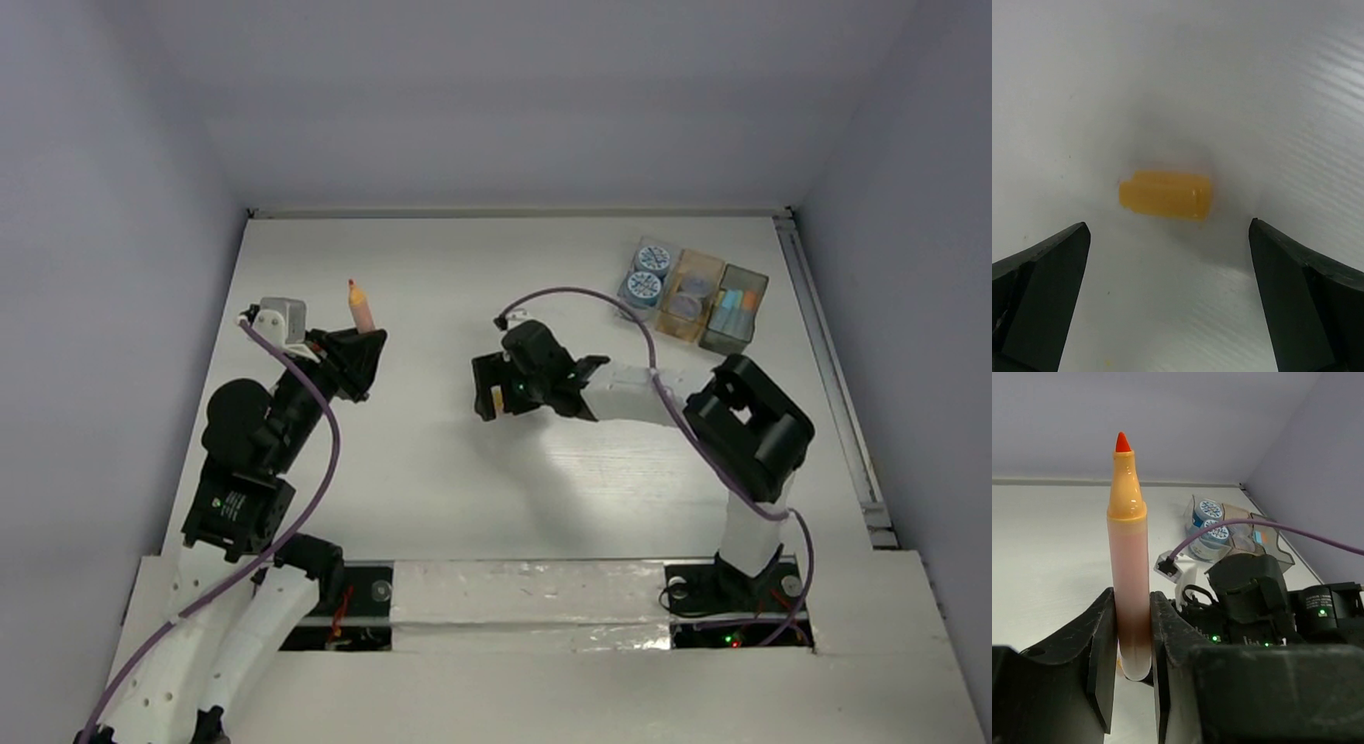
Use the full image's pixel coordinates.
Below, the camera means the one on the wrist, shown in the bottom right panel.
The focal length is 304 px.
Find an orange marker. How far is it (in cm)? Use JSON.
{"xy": [1129, 565], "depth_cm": 10.8}
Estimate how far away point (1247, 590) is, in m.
0.298
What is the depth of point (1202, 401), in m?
0.709
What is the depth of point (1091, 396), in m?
0.597
